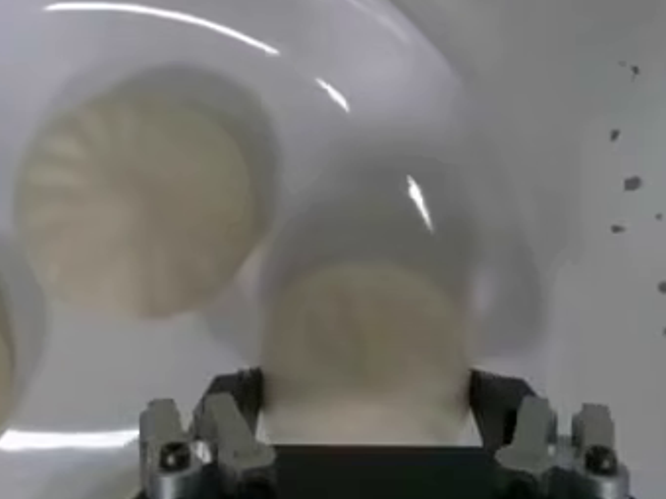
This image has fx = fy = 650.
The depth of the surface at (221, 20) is 23.8 centimetres.
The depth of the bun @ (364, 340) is 23.7 centimetres.
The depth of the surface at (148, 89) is 24.0 centimetres.
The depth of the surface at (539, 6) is 27.3 centimetres.
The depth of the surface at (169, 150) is 22.6 centimetres.
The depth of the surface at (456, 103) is 25.6 centimetres.
